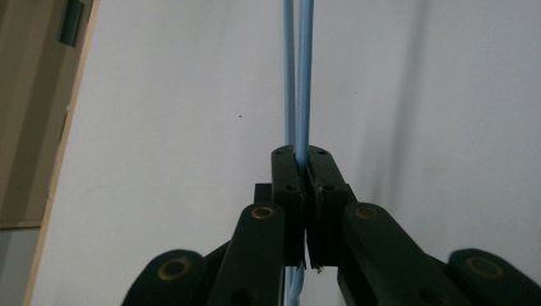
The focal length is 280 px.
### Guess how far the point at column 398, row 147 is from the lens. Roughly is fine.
13 cm.

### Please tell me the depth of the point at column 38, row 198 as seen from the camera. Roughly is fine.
116 cm.

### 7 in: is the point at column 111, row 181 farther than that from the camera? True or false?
True.

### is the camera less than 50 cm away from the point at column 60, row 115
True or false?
False.

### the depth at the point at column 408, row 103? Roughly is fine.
13 cm.

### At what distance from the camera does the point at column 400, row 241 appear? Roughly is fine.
6 cm.

